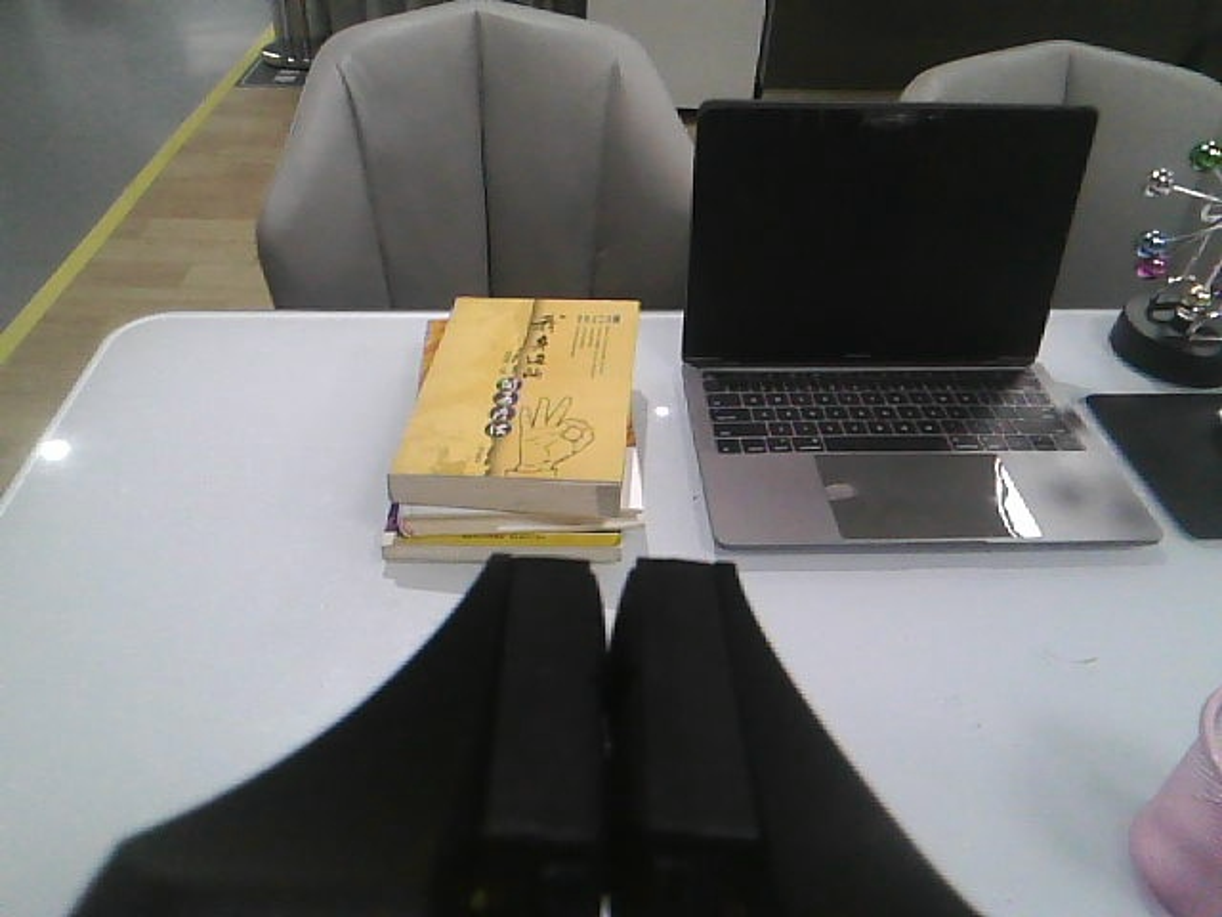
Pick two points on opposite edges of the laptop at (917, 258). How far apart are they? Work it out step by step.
True size ~ 31.8 cm
Endpoints: (915, 104), (922, 543)
Apparent size = sqrt((922 - 915)**2 + (543 - 104)**2) = 439 px
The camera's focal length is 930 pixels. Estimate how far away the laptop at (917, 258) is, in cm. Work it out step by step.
Distance = focal length * true size / apparent size = 930 * 31.8 / 439 = 67.4 cm
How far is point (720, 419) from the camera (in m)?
0.71
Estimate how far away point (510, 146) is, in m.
1.06
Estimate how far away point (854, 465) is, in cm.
67.6
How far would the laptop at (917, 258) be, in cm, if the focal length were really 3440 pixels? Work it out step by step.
Distance = focal length * true size / apparent size = 3440 * 31.8 / 439 = 249.2 cm
